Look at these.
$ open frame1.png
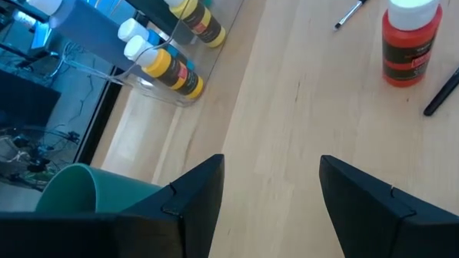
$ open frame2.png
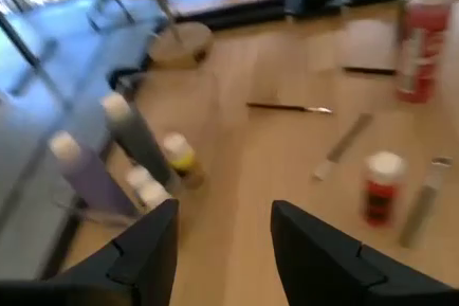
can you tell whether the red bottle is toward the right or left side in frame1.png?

right

